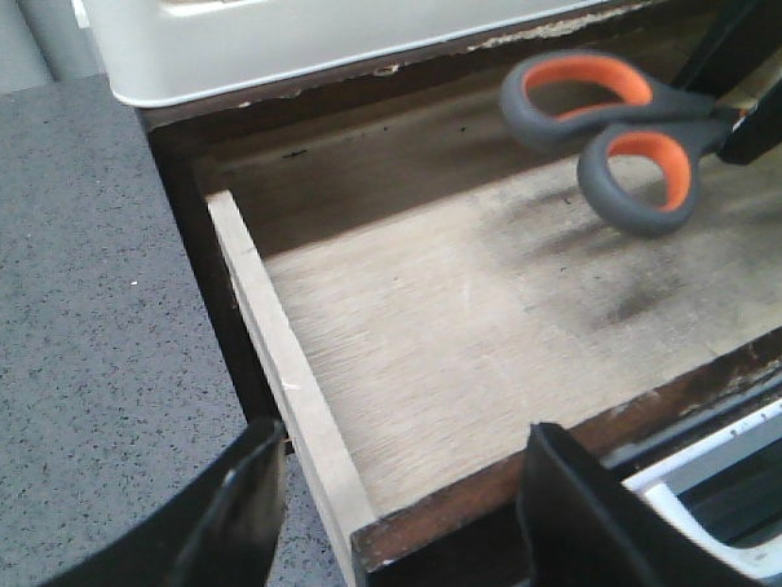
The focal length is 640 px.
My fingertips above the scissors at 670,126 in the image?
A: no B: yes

A: no

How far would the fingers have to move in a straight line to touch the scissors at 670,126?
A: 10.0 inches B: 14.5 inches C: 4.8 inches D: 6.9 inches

D: 6.9 inches

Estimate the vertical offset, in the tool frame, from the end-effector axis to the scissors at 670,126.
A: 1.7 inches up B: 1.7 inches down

A: 1.7 inches up

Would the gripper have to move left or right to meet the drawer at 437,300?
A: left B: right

B: right

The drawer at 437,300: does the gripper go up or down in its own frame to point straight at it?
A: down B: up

A: down

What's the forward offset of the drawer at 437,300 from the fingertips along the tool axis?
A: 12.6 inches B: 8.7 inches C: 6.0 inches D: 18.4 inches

C: 6.0 inches

